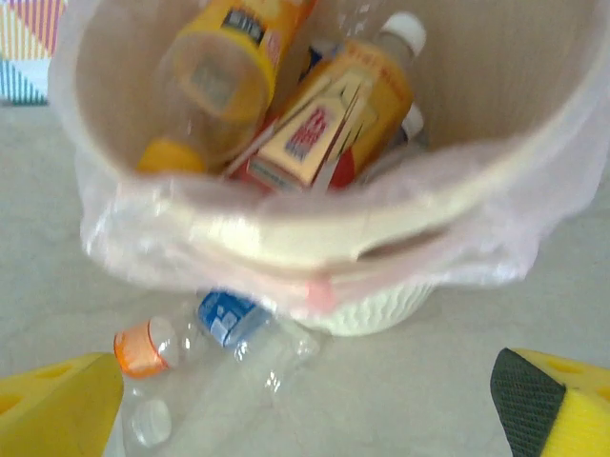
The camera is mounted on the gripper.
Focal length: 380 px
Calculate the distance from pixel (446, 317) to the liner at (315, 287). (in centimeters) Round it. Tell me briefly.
That's roughly 28cm.

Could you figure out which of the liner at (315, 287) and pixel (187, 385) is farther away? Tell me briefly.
The farther one is pixel (187, 385).

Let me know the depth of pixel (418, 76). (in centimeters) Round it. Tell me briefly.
It's 33cm away.

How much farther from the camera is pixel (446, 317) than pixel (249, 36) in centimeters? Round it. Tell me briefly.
I'd say 18cm.

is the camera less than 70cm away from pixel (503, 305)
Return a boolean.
True

